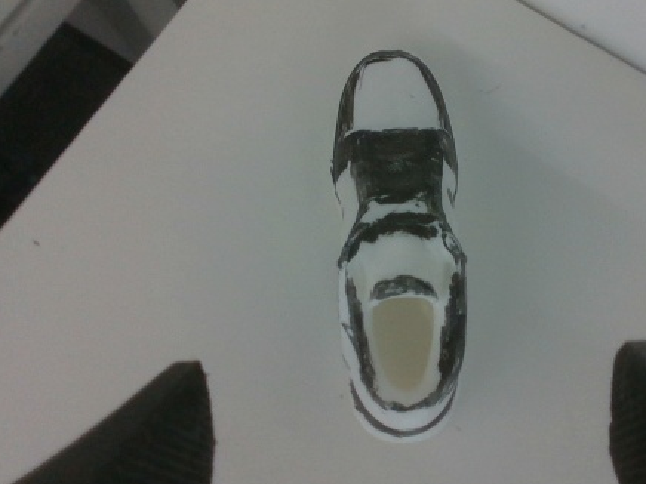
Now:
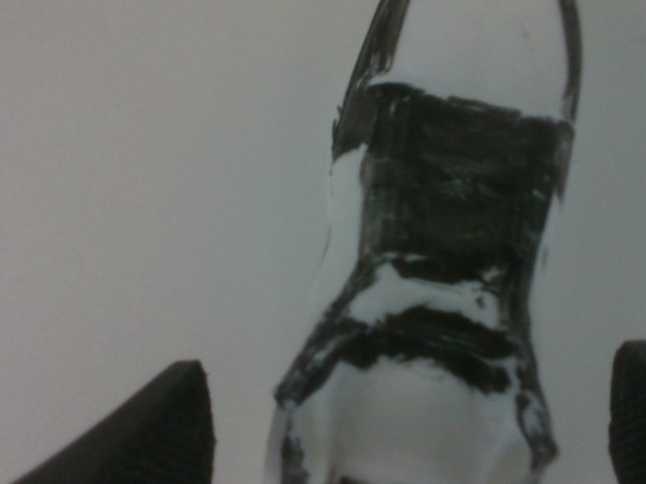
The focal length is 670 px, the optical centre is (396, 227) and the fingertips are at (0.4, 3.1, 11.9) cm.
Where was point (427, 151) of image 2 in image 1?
[379, 154]
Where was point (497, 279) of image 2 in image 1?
[423, 196]
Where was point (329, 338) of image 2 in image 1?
[355, 232]
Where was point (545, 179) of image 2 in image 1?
[437, 154]
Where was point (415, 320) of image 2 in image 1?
[390, 218]
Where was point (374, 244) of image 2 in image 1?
[364, 196]
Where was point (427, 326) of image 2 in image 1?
[396, 218]
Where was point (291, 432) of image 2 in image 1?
[348, 276]
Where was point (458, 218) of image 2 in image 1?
[400, 177]
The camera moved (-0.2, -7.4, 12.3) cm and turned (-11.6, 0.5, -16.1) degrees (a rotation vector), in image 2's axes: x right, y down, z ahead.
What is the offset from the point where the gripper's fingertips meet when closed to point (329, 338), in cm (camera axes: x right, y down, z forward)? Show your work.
In image 1: (355, 232)
Lens distortion: small
Corrected for the turn = (355, 232) rotated by (11.6, -0.5, 16.1) degrees = (368, 84)
Disparity in y = 84 - 338 = -254 px
Pixels from centre = 84 - 227 = -143 px
Depth = (focal length * move down - pixels from centre * move ahead) / disparity = (670 * (-7.4) - (-143) * 12.3) / (-254) = (-4958 - (-1758.9)) / (-254) = -3199.1 / (-254) = 12.6 cm
Right of the camera = (x - centre x) * depth / focal length = (329 - 396) * 12.6 / 670 = -1.3 cm
Down from the camera = (y - centre y) * depth / focal length = (338 - 227) * 12.6 / 670 = 2.1 cm
From the fingertips = (right, down, depth) - fingertips = (-1.3, 2.1, 12.6) - (0.4, 3.1, 11.9) = (-1.7, -1.0, 0.7) cm
Between the fingers? maybe
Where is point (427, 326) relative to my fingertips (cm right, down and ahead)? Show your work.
In image 1: (396, 218)
Lens distortion: small
Corrected for the turn = (396, 218) rotated by (11.6, -0.5, 16.1) degrees = (412, 81)
Disparity in y = 81 - 326 = -245 px
Pixels from centre = 81 - 227 = -146 px
Depth = (focal length * move down - pixels from centre * move ahead) / disparity = (670 * (-7.4) - (-146) * 12.3) / (-245) = (-4958 - (-1795.8)) / (-245) = -3162.2 / (-245) = 12.9 cm
Right of the camera = (x - centre x) * depth / focal length = (427 - 396) * 12.9 / 670 = 0.6 cm
Down from the camera = (y - centre y) * depth / focal length = (326 - 227) * 12.9 / 670 = 1.9 cm
From the fingertips = (right, down, depth) - fingertips = (0.6, 1.9, 12.9) - (0.4, 3.1, 11.9) = (0.2, -1.2, 1.0) cm
Between the fingers? maybe
